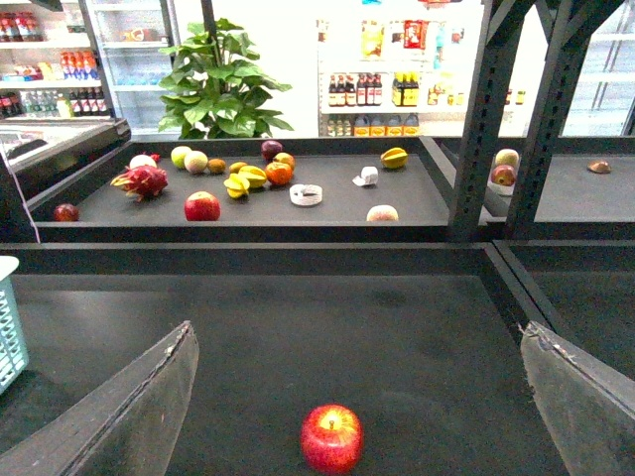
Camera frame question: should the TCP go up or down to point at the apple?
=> Down
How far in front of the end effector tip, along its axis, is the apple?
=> 0.208 metres
